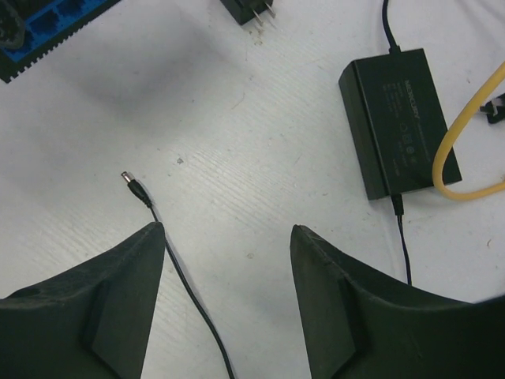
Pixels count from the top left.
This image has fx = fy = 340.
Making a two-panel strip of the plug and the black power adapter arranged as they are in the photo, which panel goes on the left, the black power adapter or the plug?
the plug
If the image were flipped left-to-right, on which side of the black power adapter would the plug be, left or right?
right
